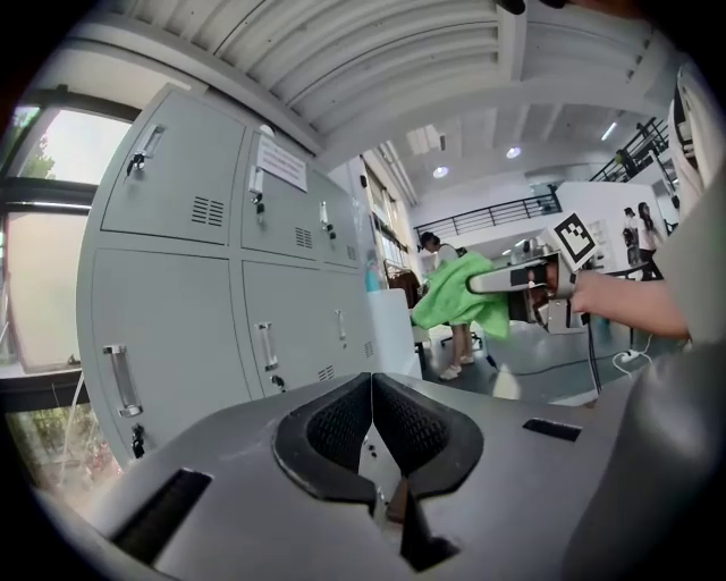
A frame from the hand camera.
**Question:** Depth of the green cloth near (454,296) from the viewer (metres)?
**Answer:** As far as I can tell, the green cloth near (454,296) is 0.22 metres from the camera.

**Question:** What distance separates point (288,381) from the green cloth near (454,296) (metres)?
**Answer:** The distance of point (288,381) from the green cloth near (454,296) is about 0.43 metres.

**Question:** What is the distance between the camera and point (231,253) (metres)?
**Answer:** Seen from the camera, point (231,253) lies at a depth of 0.33 metres.

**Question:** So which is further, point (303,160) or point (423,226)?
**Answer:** Measured from the camera, the farther of point (303,160) and point (423,226) is point (423,226).

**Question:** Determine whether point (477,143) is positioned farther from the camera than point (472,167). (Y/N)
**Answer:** N

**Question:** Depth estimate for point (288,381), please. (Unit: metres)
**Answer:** From the lens, point (288,381) is about 0.39 metres away.

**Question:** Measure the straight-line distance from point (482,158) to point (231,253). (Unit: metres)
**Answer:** Point (482,158) and point (231,253) are 6.81 metres apart.

